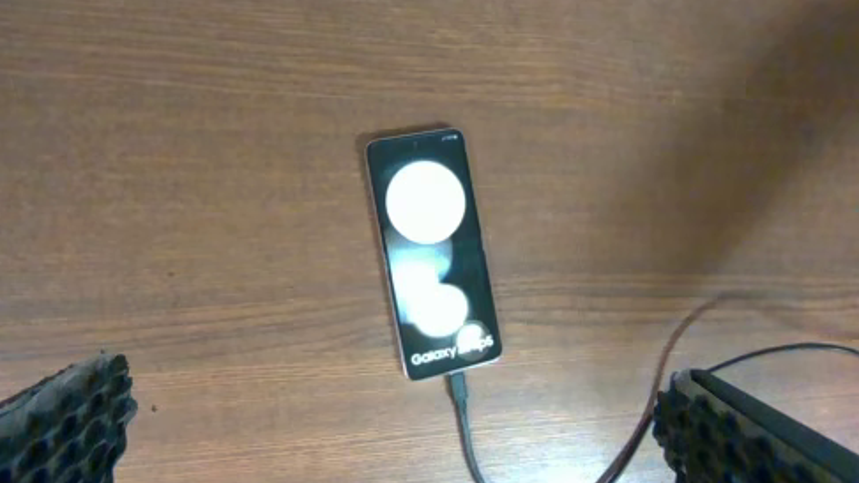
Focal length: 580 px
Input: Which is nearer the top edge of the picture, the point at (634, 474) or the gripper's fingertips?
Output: the gripper's fingertips
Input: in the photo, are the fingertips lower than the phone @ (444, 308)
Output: yes
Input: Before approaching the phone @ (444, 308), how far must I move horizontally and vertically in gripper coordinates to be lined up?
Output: right: 26 mm; down: 174 mm
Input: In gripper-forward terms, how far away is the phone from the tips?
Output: 250 mm
